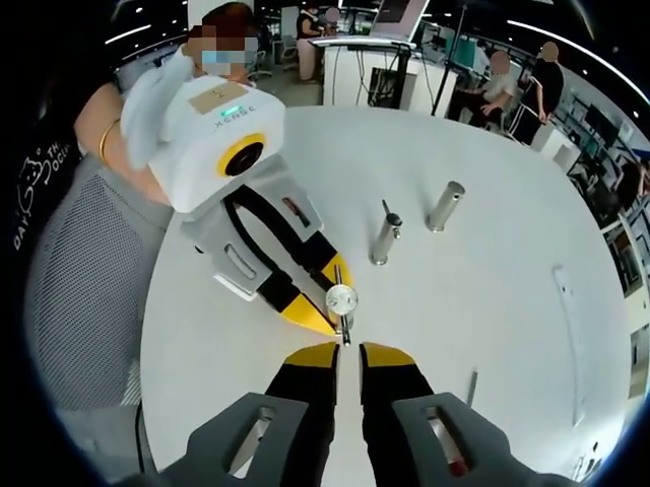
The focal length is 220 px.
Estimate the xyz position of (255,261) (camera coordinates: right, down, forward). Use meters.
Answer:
(-0.052, 0.008, 0.129)

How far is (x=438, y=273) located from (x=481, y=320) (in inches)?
2.88

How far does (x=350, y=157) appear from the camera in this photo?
0.304 meters

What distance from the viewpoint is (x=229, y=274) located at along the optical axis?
119mm

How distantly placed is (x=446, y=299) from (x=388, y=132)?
320 mm

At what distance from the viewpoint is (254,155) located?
3.54 inches

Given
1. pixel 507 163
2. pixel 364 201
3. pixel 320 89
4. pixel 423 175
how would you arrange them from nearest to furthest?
1. pixel 364 201
2. pixel 423 175
3. pixel 507 163
4. pixel 320 89

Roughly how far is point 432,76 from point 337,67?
0.830 m

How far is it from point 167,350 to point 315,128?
0.405 metres

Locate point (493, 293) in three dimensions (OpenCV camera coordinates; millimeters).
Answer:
(178, 52, 199)

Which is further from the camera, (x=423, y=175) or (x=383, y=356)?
(x=423, y=175)

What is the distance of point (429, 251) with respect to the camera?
8.82 inches

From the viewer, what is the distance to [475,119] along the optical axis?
1.623 meters

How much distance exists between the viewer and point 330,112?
397 millimetres

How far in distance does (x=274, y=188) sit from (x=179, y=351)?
0.591ft

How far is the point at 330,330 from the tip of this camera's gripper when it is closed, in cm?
2.8

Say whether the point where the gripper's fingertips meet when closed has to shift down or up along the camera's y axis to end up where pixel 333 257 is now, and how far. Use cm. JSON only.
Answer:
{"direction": "up", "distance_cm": 5.5}

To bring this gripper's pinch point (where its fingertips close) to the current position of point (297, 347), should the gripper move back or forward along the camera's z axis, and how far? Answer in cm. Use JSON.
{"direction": "forward", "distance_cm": 4.1}

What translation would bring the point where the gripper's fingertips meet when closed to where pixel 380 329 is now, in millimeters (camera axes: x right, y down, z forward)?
(33, 10, 53)

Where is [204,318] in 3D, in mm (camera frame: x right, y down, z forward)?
(-129, 67, 170)

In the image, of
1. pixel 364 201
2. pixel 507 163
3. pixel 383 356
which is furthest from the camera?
pixel 507 163

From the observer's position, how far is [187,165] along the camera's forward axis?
6.4cm

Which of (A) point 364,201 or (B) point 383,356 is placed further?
(A) point 364,201

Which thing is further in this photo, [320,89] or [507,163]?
[320,89]

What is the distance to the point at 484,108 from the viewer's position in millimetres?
1435

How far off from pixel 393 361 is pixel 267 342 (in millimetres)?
124

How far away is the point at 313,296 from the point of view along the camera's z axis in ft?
0.628
